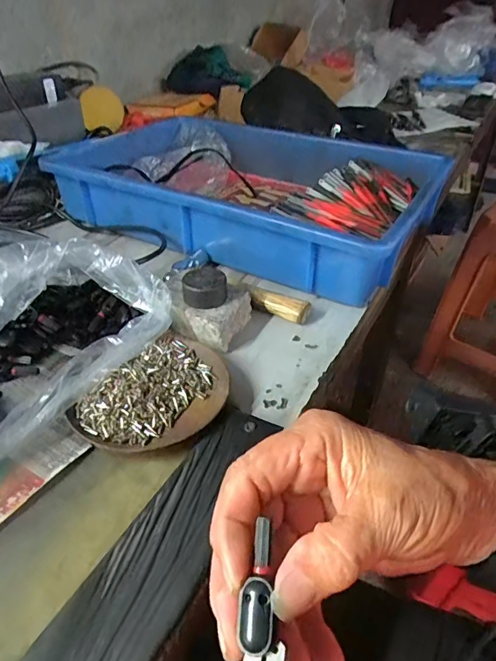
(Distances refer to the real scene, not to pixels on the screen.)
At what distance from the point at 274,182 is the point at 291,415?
0.46 metres

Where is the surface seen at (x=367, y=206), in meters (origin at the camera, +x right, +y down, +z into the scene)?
(0.131, -0.137, 0.507)

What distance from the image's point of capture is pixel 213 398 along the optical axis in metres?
0.33

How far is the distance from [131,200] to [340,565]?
1.477 ft

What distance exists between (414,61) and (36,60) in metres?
1.03

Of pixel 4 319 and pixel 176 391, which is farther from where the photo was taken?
pixel 4 319

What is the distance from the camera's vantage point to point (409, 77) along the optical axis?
4.475 feet

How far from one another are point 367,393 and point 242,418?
3.105 feet

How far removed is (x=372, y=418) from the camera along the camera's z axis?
117.6 cm

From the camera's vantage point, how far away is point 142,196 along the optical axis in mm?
499

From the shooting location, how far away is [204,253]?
0.49 metres

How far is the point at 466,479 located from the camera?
0.20 m

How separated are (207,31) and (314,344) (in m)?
0.94

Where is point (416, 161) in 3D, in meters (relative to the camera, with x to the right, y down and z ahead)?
(0.216, -0.217, 0.592)

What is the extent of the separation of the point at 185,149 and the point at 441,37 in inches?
39.50

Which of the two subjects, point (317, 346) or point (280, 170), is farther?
point (280, 170)

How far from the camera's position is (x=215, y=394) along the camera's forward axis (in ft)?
1.09

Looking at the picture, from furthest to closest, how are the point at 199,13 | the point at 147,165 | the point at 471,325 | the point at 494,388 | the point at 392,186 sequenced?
the point at 471,325, the point at 494,388, the point at 199,13, the point at 147,165, the point at 392,186

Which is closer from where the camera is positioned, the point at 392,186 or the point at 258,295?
the point at 258,295

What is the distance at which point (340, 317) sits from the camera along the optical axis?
17.11 inches

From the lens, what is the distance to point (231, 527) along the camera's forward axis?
0.17 meters

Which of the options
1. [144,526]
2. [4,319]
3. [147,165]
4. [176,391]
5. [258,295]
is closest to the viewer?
[144,526]

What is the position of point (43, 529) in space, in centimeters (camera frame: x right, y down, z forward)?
(-11.7, 11.4, 26.4)
